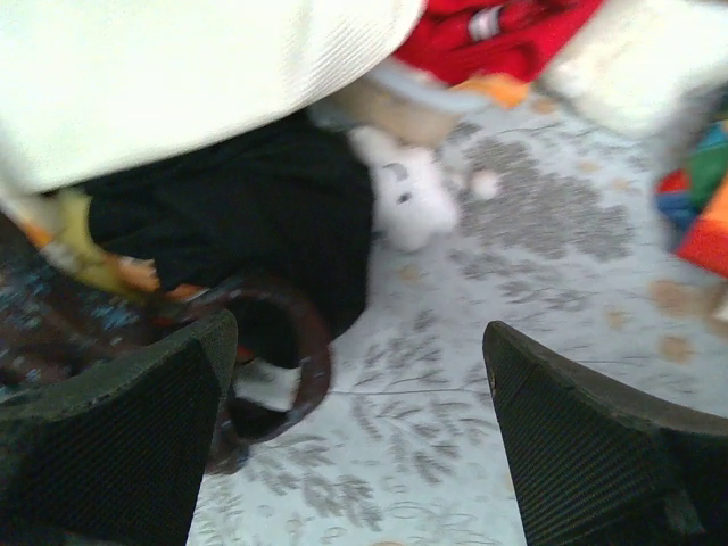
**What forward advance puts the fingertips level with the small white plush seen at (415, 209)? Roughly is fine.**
About 13 cm

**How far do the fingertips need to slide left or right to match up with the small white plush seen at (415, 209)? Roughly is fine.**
3 cm right

